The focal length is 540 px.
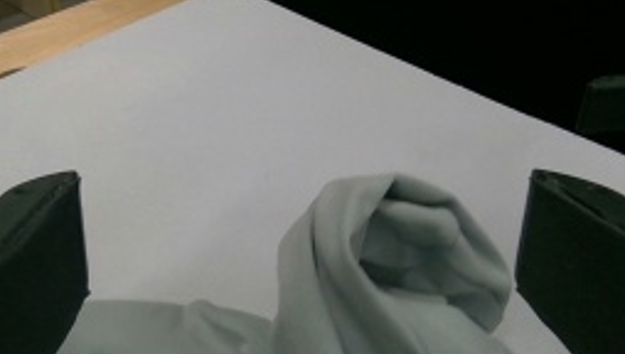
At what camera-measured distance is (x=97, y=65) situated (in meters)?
0.424

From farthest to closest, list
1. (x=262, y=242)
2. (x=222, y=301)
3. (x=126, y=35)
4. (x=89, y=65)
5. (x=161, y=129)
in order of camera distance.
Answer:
1. (x=126, y=35)
2. (x=89, y=65)
3. (x=161, y=129)
4. (x=262, y=242)
5. (x=222, y=301)

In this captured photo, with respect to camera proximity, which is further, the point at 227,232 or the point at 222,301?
the point at 227,232

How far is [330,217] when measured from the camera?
0.556 ft

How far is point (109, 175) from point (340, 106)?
19.0 cm

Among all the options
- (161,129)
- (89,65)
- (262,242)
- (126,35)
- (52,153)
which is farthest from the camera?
(126,35)

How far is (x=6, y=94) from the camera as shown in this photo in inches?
14.90

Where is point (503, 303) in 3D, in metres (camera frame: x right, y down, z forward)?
(0.075, 0.051, 0.226)

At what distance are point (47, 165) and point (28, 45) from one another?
191 millimetres

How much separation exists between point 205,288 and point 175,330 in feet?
0.146

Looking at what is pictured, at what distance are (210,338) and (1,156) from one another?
0.661 ft

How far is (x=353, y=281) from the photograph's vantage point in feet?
0.510

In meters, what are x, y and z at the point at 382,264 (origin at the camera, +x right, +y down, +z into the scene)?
(0.024, 0.031, 0.197)

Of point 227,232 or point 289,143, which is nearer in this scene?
point 227,232

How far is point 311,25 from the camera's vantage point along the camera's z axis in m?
0.526

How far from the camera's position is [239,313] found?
27.3 cm

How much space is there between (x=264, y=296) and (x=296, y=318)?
13.2 cm

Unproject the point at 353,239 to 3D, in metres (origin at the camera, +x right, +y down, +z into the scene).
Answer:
(0.011, 0.019, 0.162)

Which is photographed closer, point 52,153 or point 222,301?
point 222,301

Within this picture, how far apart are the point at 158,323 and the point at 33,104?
22.3 centimetres

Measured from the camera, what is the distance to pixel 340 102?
0.439 metres

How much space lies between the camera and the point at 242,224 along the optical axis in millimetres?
328

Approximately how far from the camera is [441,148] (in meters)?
0.413
